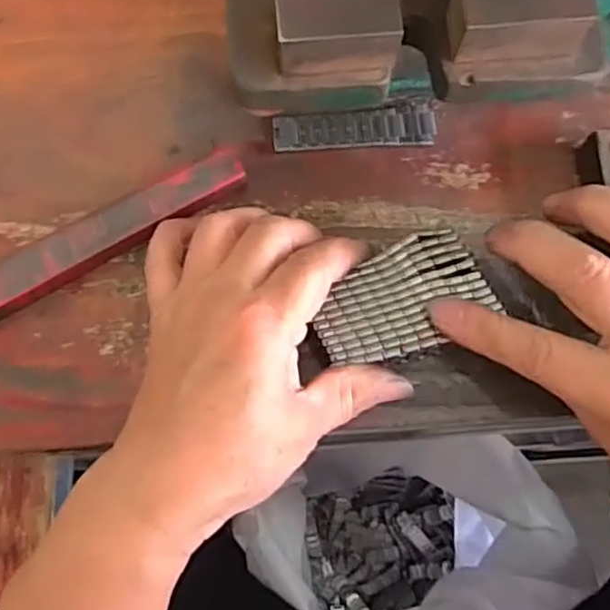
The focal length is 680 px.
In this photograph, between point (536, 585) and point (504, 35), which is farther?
point (536, 585)

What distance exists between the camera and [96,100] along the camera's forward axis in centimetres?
32.0

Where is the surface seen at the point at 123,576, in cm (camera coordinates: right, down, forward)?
(-6.0, 9.0, 23.0)

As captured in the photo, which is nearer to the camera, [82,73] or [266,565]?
[82,73]

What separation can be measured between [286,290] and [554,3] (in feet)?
0.425

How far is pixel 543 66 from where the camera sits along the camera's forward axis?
9.30 inches

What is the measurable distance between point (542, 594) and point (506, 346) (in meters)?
0.469

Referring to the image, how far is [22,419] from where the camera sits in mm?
286

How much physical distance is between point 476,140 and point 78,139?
0.188 meters

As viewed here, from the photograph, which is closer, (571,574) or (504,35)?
(504,35)

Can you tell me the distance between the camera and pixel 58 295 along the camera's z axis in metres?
0.297

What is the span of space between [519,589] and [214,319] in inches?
21.10

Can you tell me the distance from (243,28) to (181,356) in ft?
0.390

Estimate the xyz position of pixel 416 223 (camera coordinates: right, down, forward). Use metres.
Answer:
(0.050, -0.037, 0.310)

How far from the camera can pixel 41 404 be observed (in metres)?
0.287

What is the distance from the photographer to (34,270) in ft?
0.939

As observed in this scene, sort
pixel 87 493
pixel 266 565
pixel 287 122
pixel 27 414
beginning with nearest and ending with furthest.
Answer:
pixel 87 493
pixel 27 414
pixel 287 122
pixel 266 565

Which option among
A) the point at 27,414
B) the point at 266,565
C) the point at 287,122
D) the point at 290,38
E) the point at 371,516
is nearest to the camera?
the point at 290,38

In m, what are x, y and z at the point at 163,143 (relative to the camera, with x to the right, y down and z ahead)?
(-0.067, -0.076, 0.316)

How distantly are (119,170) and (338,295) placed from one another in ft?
0.397

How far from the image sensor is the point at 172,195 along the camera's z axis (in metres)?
0.294

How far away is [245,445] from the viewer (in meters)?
0.233

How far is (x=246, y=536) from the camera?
0.617m
